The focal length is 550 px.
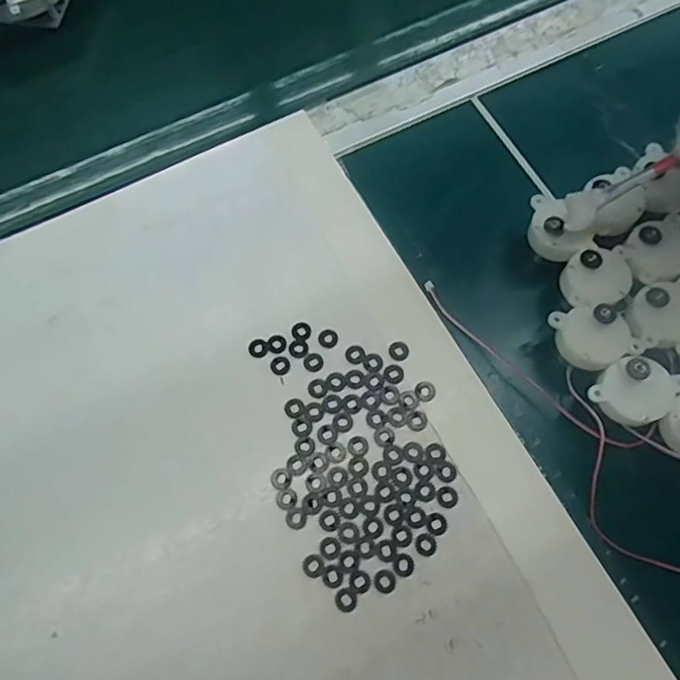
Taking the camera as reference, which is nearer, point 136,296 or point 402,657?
point 402,657

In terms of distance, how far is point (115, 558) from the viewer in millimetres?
260

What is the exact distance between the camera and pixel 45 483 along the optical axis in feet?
0.894

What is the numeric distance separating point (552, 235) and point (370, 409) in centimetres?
13.1

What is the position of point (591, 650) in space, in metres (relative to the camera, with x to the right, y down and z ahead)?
(0.113, 0.140, 0.249)

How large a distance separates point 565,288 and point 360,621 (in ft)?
0.636

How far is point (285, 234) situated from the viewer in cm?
32.4

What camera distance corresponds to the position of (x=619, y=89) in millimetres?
355

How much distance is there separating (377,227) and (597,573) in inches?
8.34

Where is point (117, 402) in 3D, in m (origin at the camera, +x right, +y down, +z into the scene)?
(-0.119, 0.033, 0.291)

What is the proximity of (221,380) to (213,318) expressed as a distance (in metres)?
0.037

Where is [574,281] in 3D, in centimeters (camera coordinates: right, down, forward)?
(12.0, -3.0, 28.8)

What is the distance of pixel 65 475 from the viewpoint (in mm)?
273

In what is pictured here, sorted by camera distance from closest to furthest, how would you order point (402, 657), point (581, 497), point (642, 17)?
point (402, 657) < point (581, 497) < point (642, 17)

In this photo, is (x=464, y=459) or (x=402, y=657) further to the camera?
(x=464, y=459)

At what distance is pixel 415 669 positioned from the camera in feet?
0.802

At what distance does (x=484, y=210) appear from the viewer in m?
0.335

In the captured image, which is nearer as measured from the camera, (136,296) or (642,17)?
(136,296)

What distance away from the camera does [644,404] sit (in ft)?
0.860

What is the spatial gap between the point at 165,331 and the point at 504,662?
0.235 meters

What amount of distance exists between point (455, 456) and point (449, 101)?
0.225 m

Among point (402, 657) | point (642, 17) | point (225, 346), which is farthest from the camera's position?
point (642, 17)

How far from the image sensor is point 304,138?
346 mm
